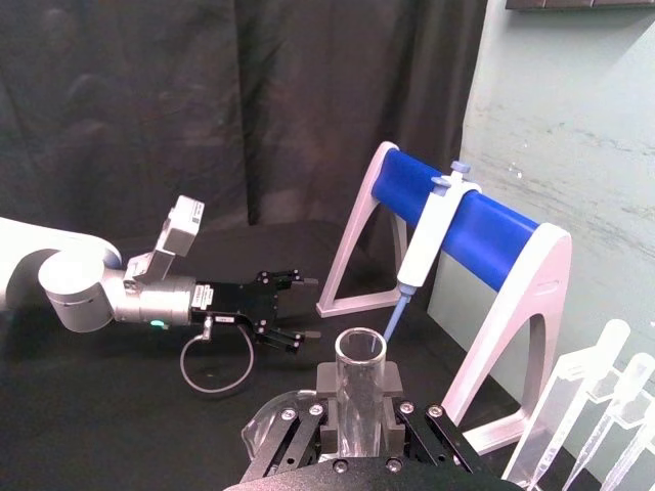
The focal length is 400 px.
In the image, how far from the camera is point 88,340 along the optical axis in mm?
547

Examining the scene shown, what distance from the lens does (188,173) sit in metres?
0.798

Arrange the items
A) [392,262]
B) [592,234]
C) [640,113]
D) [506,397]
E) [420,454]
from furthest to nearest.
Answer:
1. [392,262]
2. [592,234]
3. [640,113]
4. [506,397]
5. [420,454]

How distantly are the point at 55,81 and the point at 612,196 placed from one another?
925mm

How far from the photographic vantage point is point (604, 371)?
11.94 inches

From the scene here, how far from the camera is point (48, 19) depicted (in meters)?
0.610

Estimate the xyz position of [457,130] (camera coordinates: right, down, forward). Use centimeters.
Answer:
(28.2, -24.9, 86.5)

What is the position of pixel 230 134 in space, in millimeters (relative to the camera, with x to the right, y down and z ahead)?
(-188, -220, 790)

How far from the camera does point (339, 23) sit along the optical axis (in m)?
0.763

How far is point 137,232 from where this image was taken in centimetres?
82.8

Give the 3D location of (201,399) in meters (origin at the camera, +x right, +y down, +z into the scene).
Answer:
(-0.150, 0.183, 0.479)

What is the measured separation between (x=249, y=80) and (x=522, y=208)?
0.592 metres

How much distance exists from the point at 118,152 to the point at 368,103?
0.505 meters

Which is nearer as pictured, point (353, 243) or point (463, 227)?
point (463, 227)

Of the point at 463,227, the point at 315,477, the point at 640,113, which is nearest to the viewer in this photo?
the point at 315,477

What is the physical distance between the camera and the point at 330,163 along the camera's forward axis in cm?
90.0

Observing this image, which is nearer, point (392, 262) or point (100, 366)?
point (100, 366)

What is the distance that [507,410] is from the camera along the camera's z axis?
50.4 centimetres

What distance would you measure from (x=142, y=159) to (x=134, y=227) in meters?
0.149

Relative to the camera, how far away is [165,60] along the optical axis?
27.07 inches

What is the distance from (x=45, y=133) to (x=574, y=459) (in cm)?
90.4

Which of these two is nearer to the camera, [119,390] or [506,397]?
[119,390]

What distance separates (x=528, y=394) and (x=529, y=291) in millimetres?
183
